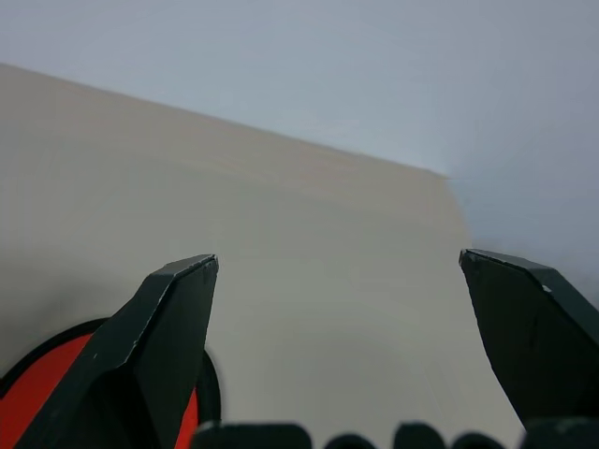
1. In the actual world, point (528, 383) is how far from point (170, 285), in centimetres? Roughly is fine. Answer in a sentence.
A straight line from point (528, 383) to point (170, 285) would be 7 cm long.
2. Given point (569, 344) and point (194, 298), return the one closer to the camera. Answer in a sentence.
Weighing point (569, 344) against point (194, 298) for camera distance, the nearer is point (569, 344).
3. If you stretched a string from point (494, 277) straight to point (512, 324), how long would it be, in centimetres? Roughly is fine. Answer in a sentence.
The actual distance between point (494, 277) and point (512, 324) is close to 1 cm.
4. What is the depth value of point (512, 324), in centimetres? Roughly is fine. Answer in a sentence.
Measured from the camera, point (512, 324) is 8 cm away.
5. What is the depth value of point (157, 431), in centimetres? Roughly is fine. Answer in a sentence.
The range from the camera to point (157, 431) is 6 cm.
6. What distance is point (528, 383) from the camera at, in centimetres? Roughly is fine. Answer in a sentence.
Relative to the camera, point (528, 383) sits at a depth of 7 cm.
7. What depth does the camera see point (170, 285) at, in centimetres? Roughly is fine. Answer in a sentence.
The depth of point (170, 285) is 7 cm.
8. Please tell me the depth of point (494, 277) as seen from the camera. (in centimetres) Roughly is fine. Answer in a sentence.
From the viewpoint of this photo, point (494, 277) is 9 cm away.
